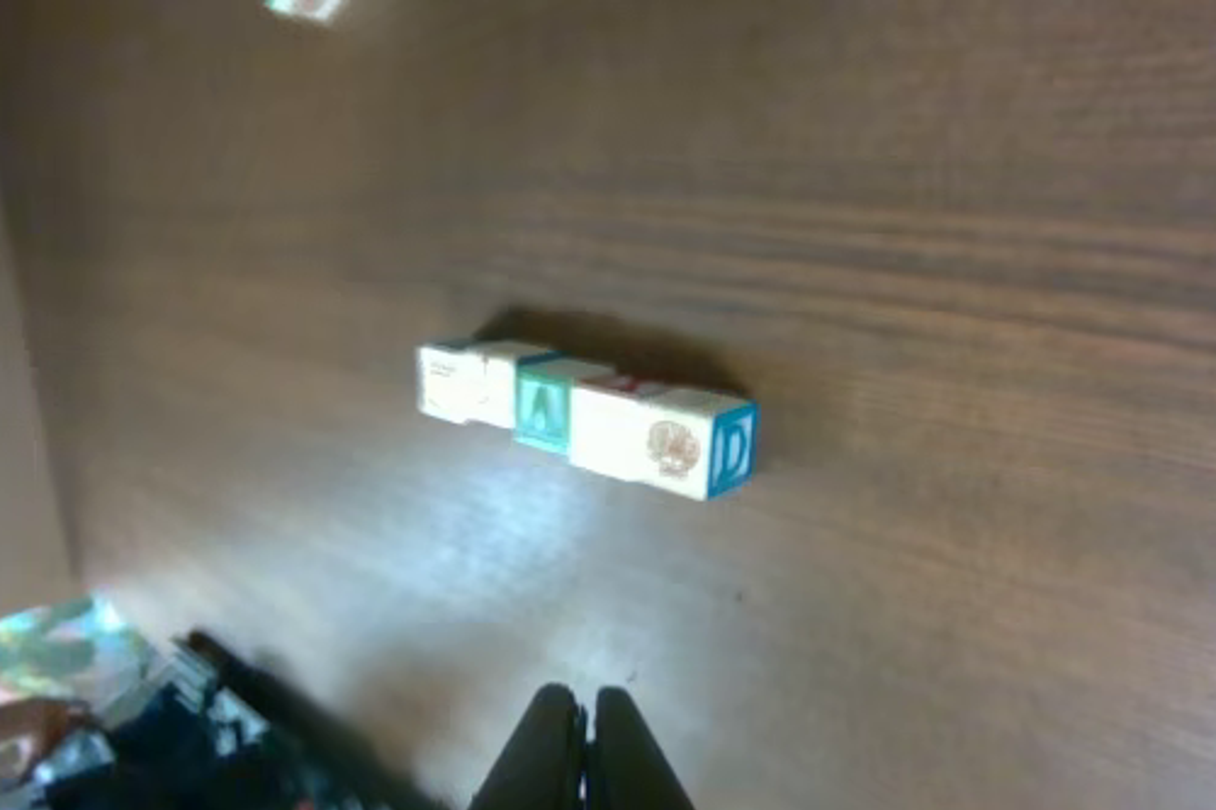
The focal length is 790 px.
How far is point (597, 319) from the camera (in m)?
0.318
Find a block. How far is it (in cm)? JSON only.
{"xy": [701, 424], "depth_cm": 25.8}
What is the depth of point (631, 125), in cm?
28.9
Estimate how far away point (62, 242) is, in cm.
72.7
